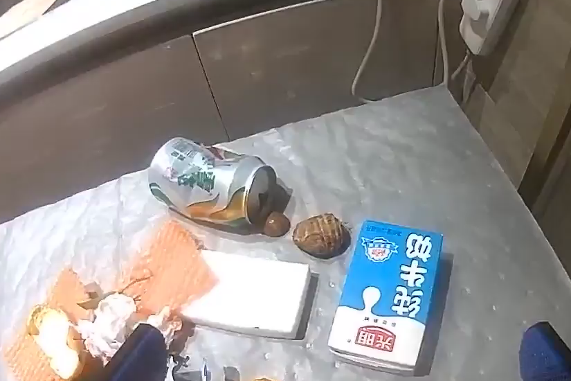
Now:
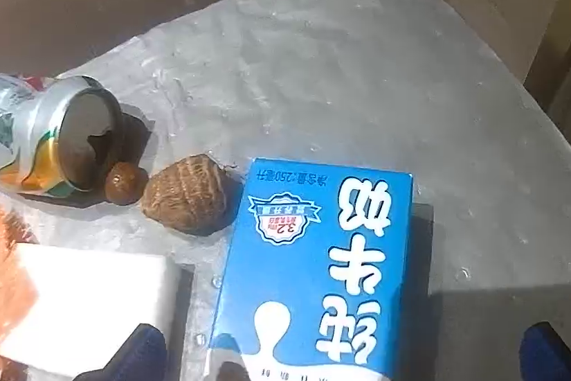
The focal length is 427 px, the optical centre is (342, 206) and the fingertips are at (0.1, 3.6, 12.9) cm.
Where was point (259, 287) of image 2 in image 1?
[366, 280]
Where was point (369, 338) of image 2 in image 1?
[417, 306]
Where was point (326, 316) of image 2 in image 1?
[397, 295]
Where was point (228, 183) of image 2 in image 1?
[344, 231]
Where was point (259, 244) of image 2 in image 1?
[366, 261]
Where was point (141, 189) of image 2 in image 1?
[287, 229]
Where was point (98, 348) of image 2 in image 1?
[265, 314]
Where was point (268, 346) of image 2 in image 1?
[369, 307]
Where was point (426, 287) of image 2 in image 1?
[446, 293]
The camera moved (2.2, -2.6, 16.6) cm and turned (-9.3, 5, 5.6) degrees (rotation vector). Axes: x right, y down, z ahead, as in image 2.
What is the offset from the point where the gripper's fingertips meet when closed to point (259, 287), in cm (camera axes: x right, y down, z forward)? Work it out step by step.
In image 1: (366, 280)
Lens distortion: small
Corrected for the turn = (366, 280) rotated by (9.3, -5, -5.6) degrees = (332, 209)
Shift in y = 209 - 287 = -78 px
Pixels from centre = 209 - 206 = 3 px
Depth = (focal length · move down - pixels from centre · move ahead) / shift = (427 · (-2.6) - 3 · 16.6) / (-78) = (-1110.2 - 49.8) / (-78) = -1160 / (-78) = 14.9 cm
Right of the camera = (x - centre x) · depth / focal length = (259 - 342) · 14.9 / 427 = -2.9 cm
Down from the camera = (y - centre y) · depth / focal length = (287 - 206) · 14.9 / 427 = 2.8 cm
From the fingertips = (right, down, depth) - fingertips = (-2.9, 2.8, 14.9) - (0.1, 3.6, 12.9) = (-3.0, -0.8, 2.0) cm
Between the fingers? no
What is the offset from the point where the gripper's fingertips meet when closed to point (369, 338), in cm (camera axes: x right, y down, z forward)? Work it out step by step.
In image 1: (417, 306)
Lens distortion: small
Corrected for the turn = (417, 306) rotated by (9.3, -5, -5.6) degrees = (384, 229)
Shift in y = 229 - 338 = -109 px
Pixels from centre = 229 - 206 = 23 px
Depth = (focal length · move down - pixels from centre · move ahead) / shift = (427 · (-2.6) - 23 · 16.6) / (-109) = (-1110.2 - 381.8) / (-109) = -1492 / (-109) = 13.7 cm
Right of the camera ≈ 0.9 cm
Down from the camera ≈ 4.4 cm
From the fingertips = (right, down, depth) - fingertips = (0.9, 4.4, 13.7) - (0.1, 3.6, 12.9) = (0.8, 0.8, 0.8) cm
Between the fingers? maybe
